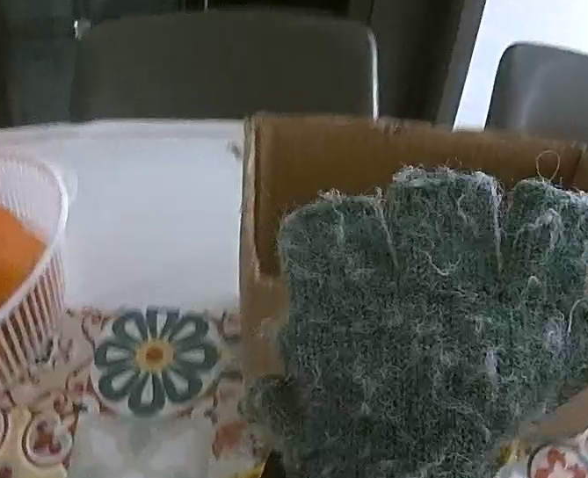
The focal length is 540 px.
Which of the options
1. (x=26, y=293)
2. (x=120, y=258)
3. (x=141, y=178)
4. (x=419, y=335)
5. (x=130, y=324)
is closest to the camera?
(x=419, y=335)

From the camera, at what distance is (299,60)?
60.9 centimetres

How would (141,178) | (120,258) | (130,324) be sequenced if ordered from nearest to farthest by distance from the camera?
(130,324)
(120,258)
(141,178)

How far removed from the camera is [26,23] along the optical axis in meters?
1.401

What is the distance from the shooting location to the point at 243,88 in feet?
2.035

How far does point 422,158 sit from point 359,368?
263 mm

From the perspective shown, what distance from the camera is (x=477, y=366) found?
9.0 cm

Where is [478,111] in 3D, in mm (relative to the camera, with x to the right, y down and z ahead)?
(521, -386, 1481)

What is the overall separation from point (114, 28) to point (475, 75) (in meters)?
1.103

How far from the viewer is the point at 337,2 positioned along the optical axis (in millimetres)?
3069

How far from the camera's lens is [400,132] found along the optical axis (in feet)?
1.073

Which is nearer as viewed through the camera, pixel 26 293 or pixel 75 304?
pixel 26 293

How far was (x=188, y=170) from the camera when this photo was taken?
548 mm

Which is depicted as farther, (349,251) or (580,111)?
(580,111)

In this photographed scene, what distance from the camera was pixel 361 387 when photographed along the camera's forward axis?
0.309 ft

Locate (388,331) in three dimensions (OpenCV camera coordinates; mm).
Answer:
(17, 17, 97)

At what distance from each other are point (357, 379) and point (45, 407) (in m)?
0.312

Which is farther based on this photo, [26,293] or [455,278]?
[26,293]

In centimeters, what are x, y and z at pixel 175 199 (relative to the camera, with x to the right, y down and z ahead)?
(-11.3, -3.9, 50.9)

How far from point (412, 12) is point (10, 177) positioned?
1.395 m

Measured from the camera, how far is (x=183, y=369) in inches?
14.24

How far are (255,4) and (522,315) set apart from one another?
3.343 m

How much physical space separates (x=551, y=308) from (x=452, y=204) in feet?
0.091
